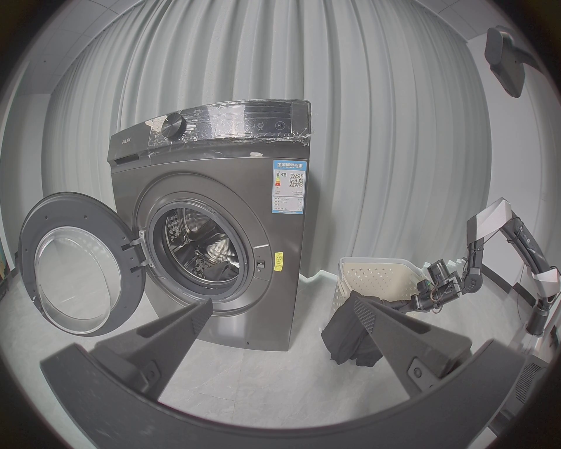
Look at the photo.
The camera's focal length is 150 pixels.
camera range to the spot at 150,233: 14 in
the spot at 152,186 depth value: 12 in
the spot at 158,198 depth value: 13 in
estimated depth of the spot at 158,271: 16 in
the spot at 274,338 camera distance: 19 in
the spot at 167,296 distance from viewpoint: 17 in
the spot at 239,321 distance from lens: 18 in
